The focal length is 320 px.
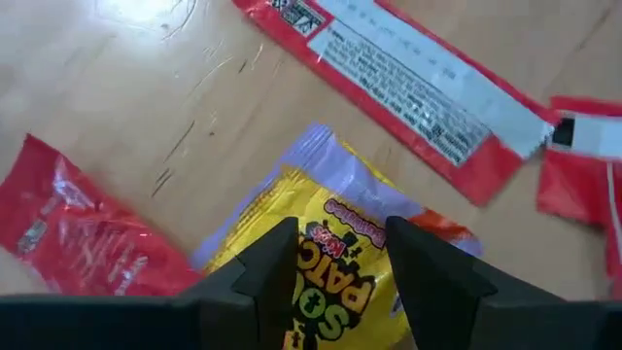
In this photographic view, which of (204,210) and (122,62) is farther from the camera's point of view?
(122,62)

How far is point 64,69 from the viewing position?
0.510ft

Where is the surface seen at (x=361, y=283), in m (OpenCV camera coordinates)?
(0.016, 0.036, 0.107)

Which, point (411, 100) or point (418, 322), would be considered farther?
point (411, 100)

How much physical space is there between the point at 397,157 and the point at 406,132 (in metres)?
0.01

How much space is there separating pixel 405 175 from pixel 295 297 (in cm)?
6.1

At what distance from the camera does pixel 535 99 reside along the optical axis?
0.12 meters

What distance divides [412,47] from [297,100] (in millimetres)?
55

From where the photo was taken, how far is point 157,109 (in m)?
0.14

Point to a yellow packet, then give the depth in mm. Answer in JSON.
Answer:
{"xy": [330, 262], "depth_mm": 109}

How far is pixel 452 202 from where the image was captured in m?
0.12

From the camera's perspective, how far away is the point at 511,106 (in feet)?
0.41

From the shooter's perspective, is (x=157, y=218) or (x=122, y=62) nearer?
(x=157, y=218)

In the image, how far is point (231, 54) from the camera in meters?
0.15

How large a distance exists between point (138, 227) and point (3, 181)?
7.5cm

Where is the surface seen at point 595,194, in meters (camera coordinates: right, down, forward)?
(0.100, 0.006, 0.110)

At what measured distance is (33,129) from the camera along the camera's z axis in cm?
14.8

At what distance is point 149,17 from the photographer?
159 mm
